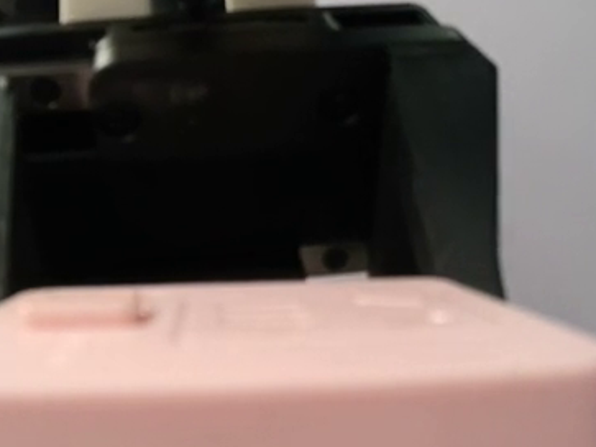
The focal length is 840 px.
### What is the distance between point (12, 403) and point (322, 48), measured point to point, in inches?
roughly 4 in

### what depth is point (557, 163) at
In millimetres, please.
roughly 679 mm

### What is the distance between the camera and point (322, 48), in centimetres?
roughly 14 cm

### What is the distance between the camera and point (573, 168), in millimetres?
roughly 680 mm

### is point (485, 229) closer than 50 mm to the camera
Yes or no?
no

